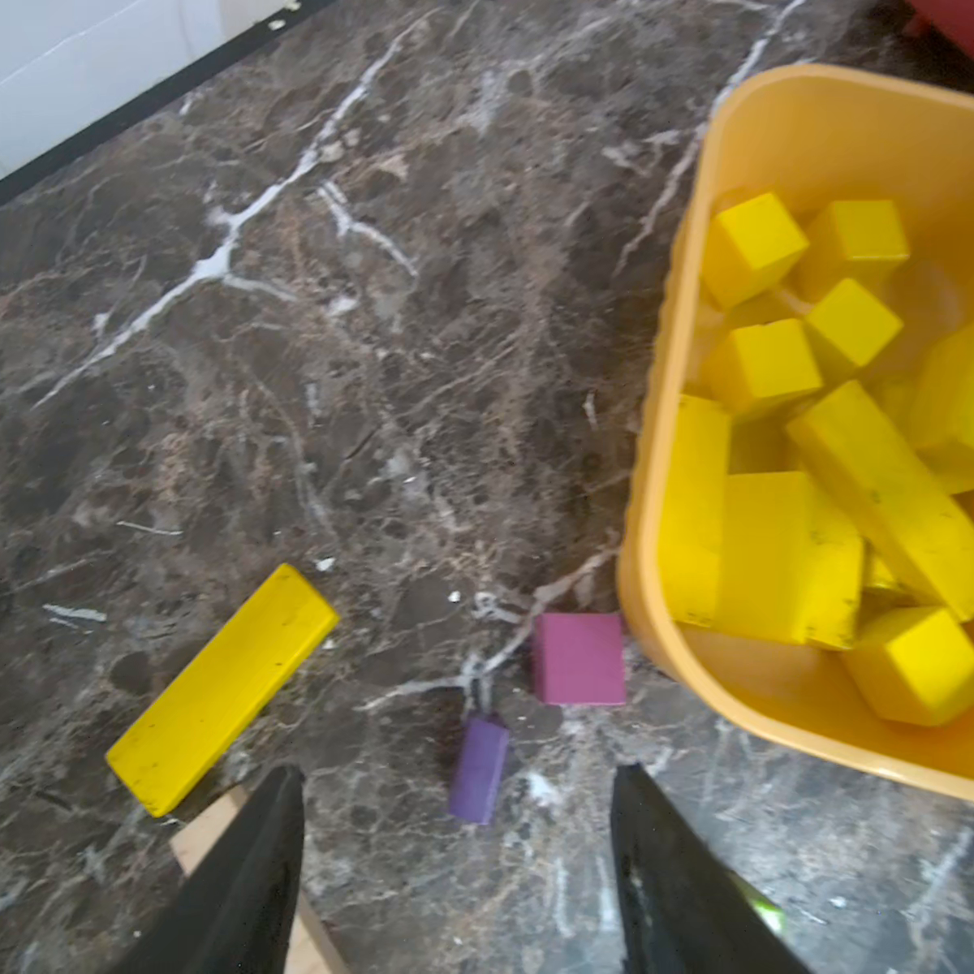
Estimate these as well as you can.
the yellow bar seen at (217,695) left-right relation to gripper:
left
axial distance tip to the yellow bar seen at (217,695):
9 centimeters
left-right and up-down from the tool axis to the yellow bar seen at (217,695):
left by 9 centimeters, down by 7 centimeters
